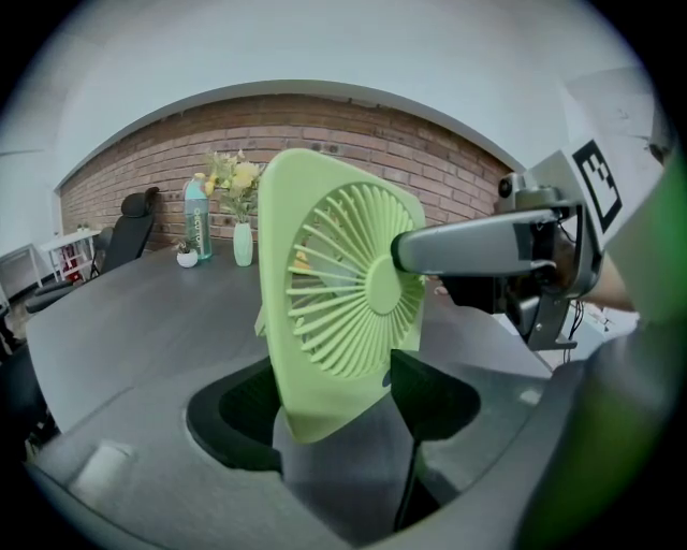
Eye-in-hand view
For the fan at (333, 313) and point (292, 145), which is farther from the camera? point (292, 145)
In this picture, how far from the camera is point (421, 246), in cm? 9.4
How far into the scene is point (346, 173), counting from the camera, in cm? 7.4
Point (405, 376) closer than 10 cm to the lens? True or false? True
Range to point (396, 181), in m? 0.640
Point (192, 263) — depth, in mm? 378
